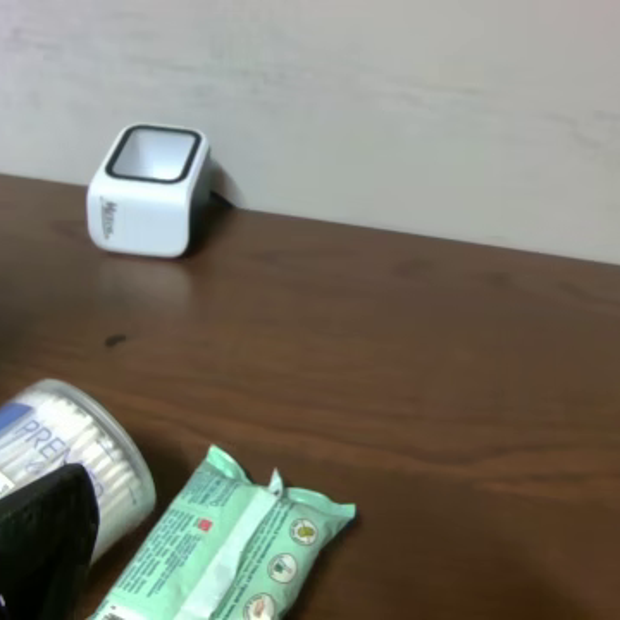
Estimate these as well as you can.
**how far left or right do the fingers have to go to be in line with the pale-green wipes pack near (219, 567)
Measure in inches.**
left 2.4 in

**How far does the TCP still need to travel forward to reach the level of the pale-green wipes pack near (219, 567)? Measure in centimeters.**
9.2 cm

